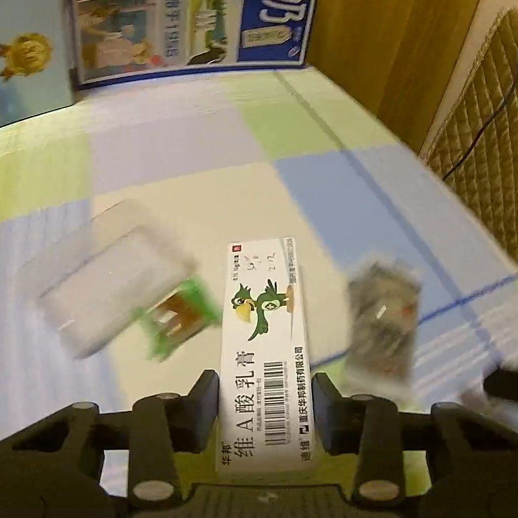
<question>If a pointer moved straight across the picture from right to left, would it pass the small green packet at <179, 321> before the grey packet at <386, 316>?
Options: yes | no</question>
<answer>no</answer>
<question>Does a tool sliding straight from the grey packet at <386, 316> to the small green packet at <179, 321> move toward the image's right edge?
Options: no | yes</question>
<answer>no</answer>
